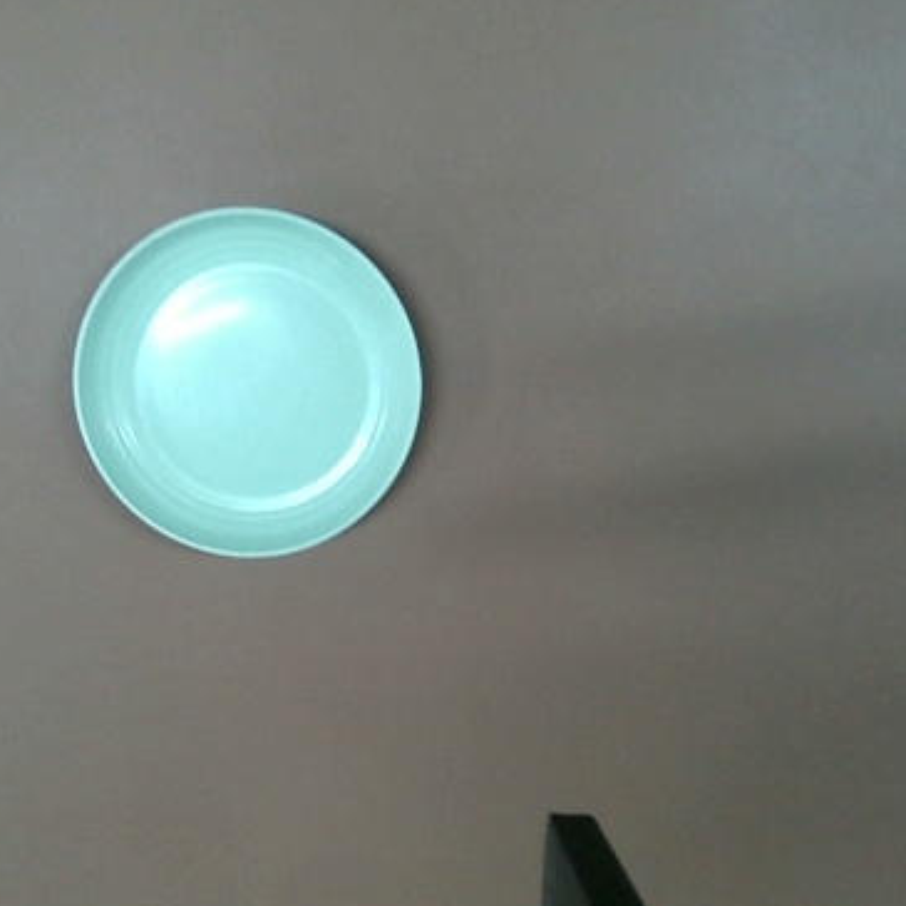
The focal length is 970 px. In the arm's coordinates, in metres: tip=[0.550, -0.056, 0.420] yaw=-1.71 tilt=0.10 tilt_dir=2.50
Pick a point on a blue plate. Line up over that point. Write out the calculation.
Blue plate: at (249, 368)
Spot straight below the gripper: (341, 479)
Gap right in the image ≈ -0.054 m
Gap up in the image ≈ 0.066 m
Image right, in the arm's axes = (cos(yaw), sin(yaw)) = (cos(-1.71), sin(-1.71)) = (-0.139, -0.990)
Image up, in the arm's axes = (-sin(yaw), cos(yaw)) = (0.990, -0.139)
Move = gap right × image right + gap up × image up = -0.054 × (-0.139, -0.990) + 0.066 × (0.990, -0.139) = (0.073, 0.044) m
New position = tip + move = (0.550, -0.056) + (0.073, 0.044) = (0.623, -0.012) m
Distance to move = √(0.073² + 0.044²) = 0.085 m
Lined up to begin with (within 0.02 m)? 0.085 ≥ 0.02, so no
